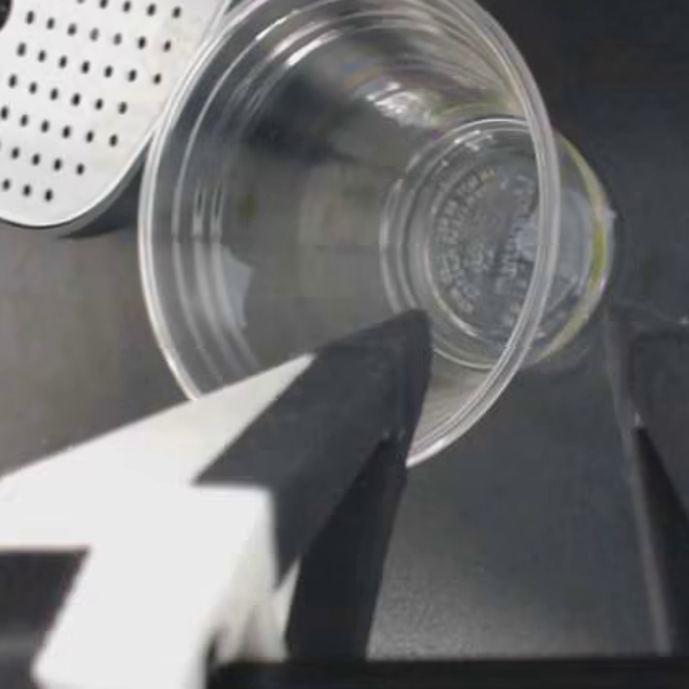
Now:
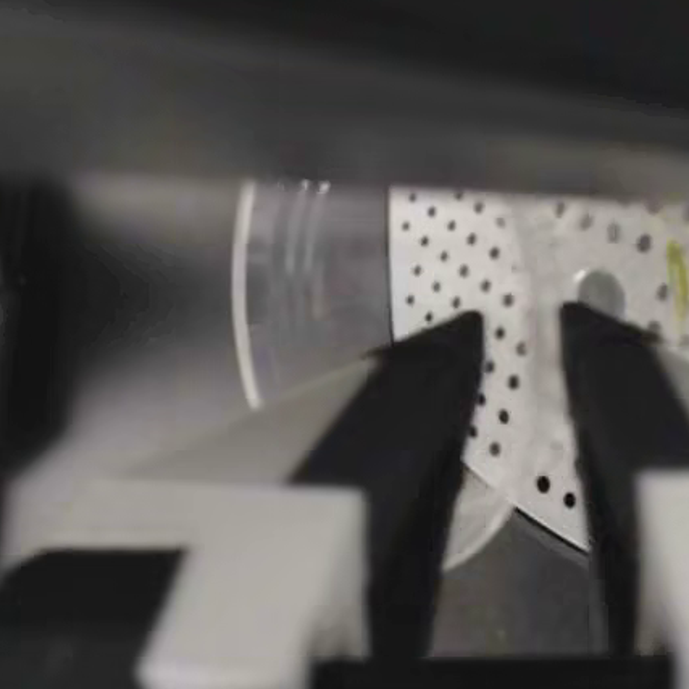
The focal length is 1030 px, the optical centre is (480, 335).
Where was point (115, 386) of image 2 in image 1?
out of view
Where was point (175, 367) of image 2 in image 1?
out of view
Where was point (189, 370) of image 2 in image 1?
out of view
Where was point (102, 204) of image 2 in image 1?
out of view
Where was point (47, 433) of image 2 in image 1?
out of view
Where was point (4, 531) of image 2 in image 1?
out of view
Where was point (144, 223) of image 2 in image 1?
out of view
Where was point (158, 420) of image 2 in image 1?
out of view
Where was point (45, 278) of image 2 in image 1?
out of view
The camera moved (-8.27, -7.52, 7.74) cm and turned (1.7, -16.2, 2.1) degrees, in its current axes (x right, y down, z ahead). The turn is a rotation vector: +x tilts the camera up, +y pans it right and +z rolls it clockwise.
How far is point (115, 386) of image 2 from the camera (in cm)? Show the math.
Same point in image 1: out of view, so can't triangulate
Depth ≈ 47.3 cm
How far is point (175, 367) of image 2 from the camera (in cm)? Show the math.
Same point in image 1: out of view, so can't triangulate
Depth ≈ 43.6 cm
